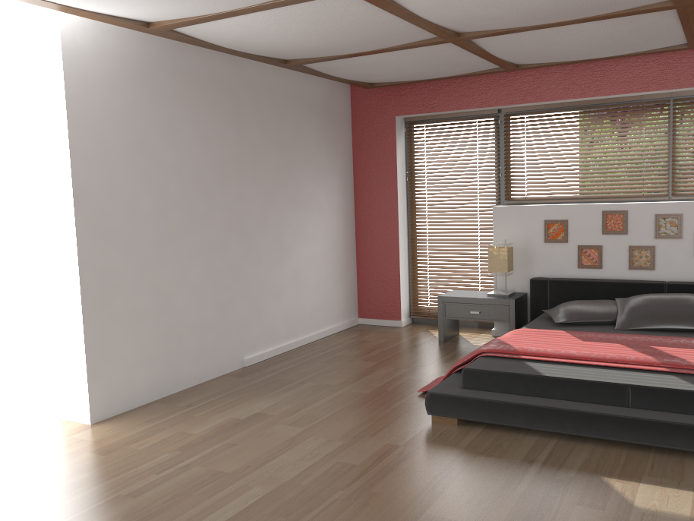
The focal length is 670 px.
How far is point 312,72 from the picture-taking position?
5559 millimetres

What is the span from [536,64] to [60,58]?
3.68 metres

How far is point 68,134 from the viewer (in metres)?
3.98

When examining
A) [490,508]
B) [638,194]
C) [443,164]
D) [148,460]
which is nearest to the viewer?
[490,508]

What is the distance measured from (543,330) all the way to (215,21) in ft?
9.77

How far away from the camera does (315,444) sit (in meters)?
3.67

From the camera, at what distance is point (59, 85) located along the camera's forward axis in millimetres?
3972

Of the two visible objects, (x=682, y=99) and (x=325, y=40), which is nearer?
(x=325, y=40)

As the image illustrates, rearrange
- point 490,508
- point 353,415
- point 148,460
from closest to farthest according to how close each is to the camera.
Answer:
point 490,508, point 148,460, point 353,415

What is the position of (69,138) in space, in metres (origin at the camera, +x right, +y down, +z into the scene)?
(-1.63, -0.72, 3.99)

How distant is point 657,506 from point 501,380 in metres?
1.18

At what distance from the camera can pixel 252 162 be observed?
5483mm

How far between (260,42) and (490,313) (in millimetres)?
2966

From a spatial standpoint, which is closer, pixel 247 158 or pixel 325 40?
pixel 325 40

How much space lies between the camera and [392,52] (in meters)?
4.90

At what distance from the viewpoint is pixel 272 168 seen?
5.73 m

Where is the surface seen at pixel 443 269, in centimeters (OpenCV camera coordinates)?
(96, 10, 674)

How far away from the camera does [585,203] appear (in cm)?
601

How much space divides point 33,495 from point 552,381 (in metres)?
2.70

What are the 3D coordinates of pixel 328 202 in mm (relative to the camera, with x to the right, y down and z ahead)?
(-179, -561, 6512)

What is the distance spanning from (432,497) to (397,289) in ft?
12.8

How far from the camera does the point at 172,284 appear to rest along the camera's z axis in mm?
4733

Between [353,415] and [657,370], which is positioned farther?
[353,415]
